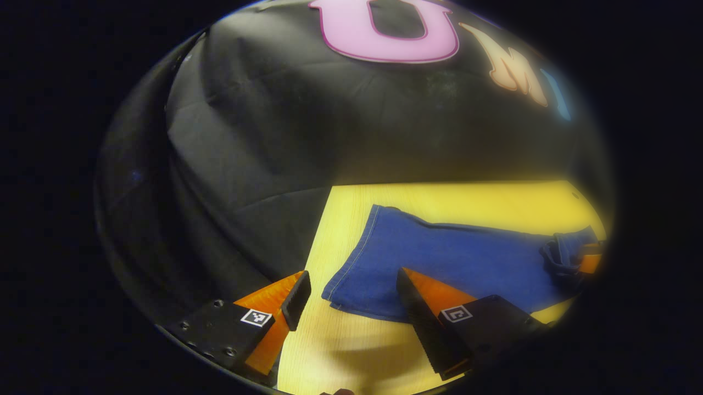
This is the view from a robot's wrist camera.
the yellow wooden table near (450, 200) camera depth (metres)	0.365
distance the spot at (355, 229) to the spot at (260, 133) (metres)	0.336
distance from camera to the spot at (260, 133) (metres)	0.353
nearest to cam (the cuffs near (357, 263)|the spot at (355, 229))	cuffs near (357, 263)
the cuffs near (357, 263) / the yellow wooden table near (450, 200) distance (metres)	0.272
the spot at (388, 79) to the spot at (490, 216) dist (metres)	0.390
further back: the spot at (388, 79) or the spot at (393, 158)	spot at (393, 158)
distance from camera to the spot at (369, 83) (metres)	0.273
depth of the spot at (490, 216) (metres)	0.296
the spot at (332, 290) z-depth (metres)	0.214
